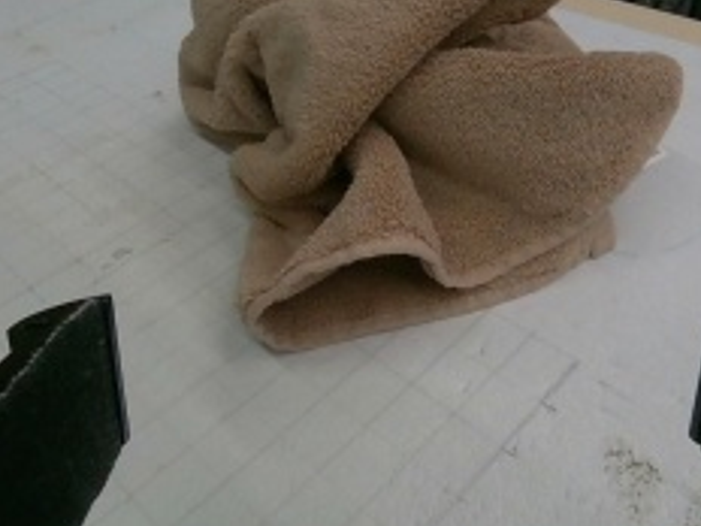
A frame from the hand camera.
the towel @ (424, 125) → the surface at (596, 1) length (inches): 11.5
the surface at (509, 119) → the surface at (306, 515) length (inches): 6.2
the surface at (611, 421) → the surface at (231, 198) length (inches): 7.7
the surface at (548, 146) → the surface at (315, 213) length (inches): 3.9
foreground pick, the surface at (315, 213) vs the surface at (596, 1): surface at (315, 213)
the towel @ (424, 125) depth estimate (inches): 10.3
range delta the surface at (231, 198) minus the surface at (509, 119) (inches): 2.8
